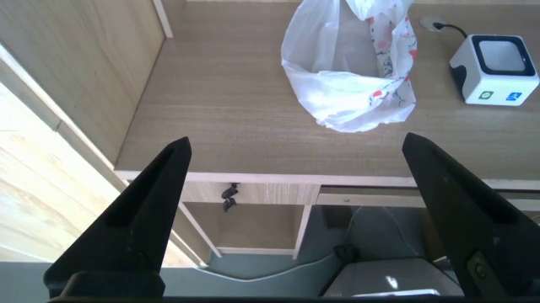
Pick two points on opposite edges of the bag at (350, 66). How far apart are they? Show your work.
Physical span ≈ 21.5 cm
Endpoints: (283, 66), (412, 66)
Span in pixels = 412 - 283 = 129 px
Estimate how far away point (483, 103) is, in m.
0.496
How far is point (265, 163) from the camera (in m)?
0.425
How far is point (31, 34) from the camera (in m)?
0.271
